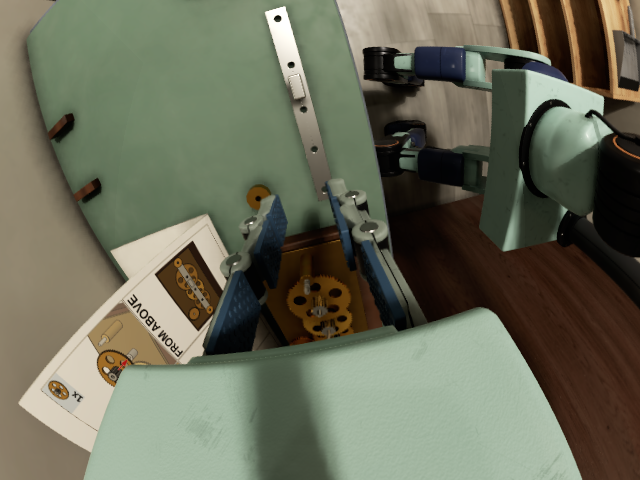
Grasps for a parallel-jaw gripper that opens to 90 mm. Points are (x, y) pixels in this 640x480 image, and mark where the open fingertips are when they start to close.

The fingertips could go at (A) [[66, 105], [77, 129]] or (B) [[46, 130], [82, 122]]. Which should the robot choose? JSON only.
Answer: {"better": "A", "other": "blocked"}

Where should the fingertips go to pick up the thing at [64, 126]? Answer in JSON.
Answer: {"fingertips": [[59, 115], [67, 136]]}

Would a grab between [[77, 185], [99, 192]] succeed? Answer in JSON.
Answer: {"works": false, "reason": "slips"}

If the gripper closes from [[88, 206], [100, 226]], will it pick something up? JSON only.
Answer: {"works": false, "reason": "misses"}

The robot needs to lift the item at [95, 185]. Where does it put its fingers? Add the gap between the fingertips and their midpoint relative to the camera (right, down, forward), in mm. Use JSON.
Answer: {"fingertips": [[84, 177], [94, 199]], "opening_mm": 34, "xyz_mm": [-314, -70, 253]}

